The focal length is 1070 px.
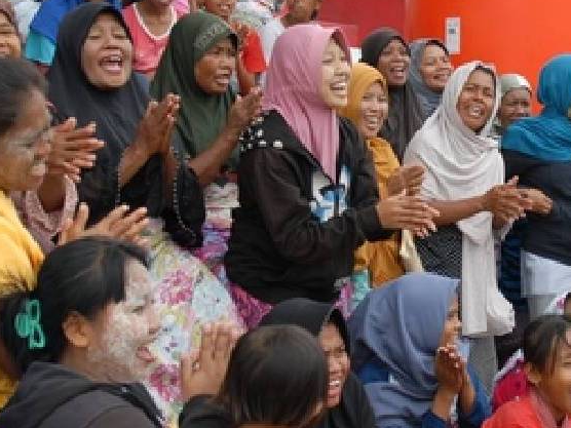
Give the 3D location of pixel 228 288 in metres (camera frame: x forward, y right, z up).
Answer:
(3.95, -0.20, -0.27)

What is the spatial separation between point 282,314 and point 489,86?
6.46ft

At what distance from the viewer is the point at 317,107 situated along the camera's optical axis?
4.02m

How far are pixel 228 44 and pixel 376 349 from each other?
1.30 meters

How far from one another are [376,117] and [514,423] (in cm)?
181

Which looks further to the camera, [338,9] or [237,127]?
[338,9]

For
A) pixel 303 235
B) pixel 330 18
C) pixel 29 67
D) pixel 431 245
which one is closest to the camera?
pixel 29 67

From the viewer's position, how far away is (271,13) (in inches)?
280

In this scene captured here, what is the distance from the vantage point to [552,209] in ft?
15.7

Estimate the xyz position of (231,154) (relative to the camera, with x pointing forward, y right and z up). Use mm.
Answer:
(4036, -196, 220)

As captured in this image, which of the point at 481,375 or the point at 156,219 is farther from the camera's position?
the point at 481,375

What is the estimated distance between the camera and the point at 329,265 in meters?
3.85

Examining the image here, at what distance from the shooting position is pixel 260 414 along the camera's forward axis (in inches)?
97.0

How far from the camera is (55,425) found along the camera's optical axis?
6.81ft

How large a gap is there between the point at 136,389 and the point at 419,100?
3.55 m

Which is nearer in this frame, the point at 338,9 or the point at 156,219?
the point at 156,219

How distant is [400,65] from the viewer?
17.1 feet

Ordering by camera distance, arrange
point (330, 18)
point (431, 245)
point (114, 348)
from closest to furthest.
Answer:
point (114, 348)
point (431, 245)
point (330, 18)

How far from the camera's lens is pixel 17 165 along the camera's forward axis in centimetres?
265

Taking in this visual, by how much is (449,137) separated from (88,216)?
1937 millimetres

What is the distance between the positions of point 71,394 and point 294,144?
1874mm

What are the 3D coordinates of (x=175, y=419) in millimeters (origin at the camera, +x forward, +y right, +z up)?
(3521, -354, -665)

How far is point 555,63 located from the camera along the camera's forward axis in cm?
490
